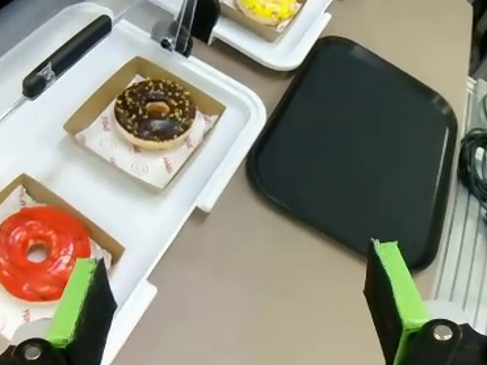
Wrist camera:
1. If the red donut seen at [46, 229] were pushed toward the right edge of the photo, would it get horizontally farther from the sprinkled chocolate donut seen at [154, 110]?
no
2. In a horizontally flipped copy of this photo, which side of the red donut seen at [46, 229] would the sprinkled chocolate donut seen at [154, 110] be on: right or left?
left
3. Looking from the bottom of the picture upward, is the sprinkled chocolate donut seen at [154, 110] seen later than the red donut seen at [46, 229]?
yes
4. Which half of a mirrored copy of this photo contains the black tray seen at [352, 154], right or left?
left
